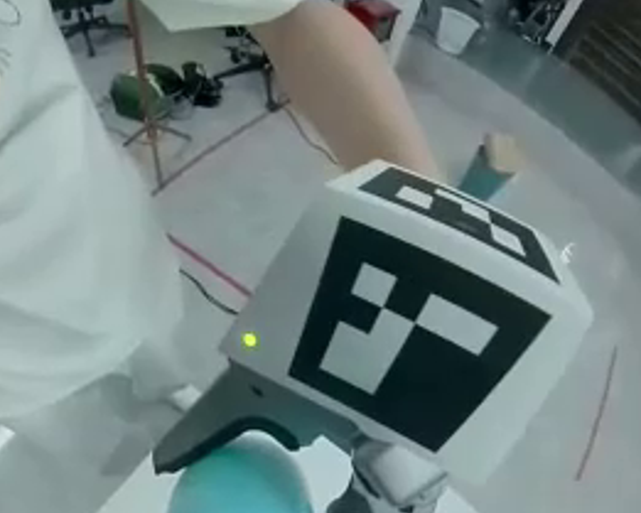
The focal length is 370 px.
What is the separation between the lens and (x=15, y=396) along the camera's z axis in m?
0.31

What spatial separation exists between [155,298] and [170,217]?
1396 millimetres

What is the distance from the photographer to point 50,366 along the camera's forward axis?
0.33 meters

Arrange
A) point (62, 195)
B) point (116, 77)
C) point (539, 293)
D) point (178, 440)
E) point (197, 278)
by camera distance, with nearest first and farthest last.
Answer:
point (539, 293), point (178, 440), point (62, 195), point (197, 278), point (116, 77)

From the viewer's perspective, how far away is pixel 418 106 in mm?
2799

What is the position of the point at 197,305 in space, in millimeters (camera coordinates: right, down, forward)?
(-509, 189, 1512)

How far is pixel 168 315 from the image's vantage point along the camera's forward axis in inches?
20.35

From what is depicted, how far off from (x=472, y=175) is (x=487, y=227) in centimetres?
231.5

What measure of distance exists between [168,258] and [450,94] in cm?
307.3

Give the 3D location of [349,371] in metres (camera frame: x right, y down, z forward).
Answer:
(0.009, 0.030, 0.099)

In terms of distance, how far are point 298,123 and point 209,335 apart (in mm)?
1449

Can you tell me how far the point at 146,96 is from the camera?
1.85 metres

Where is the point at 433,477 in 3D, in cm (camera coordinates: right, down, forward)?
(3.9, 6.5, 10.3)

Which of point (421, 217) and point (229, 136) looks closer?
point (421, 217)

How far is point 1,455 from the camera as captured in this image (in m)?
0.94

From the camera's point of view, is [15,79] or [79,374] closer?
[15,79]

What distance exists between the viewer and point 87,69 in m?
2.40

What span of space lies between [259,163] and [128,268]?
69.71 inches

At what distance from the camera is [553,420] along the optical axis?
1.71 m

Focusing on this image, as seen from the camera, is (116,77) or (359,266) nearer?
(359,266)

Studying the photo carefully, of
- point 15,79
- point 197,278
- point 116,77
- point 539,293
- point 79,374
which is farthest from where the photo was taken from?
point 116,77

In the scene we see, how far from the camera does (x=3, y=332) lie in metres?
0.26

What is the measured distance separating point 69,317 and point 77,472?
1175 mm
